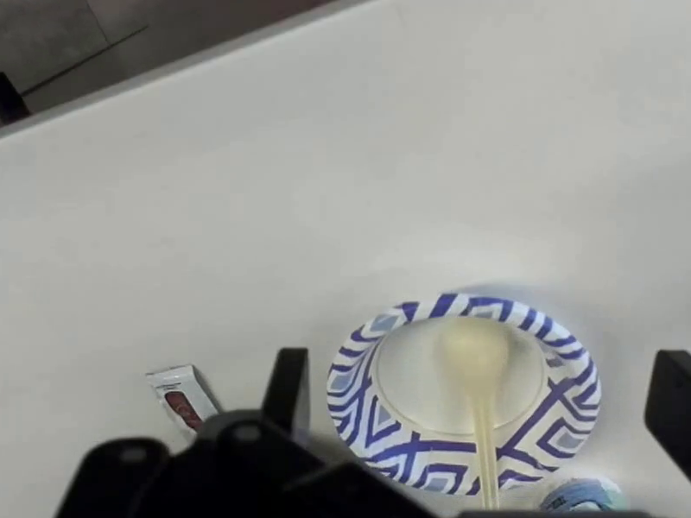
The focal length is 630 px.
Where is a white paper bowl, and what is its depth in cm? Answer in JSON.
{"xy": [406, 428], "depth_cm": 40.8}
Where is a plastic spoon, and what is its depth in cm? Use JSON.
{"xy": [475, 342], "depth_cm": 36.0}
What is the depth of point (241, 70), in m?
0.292
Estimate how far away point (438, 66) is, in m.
0.278
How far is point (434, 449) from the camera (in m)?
0.406
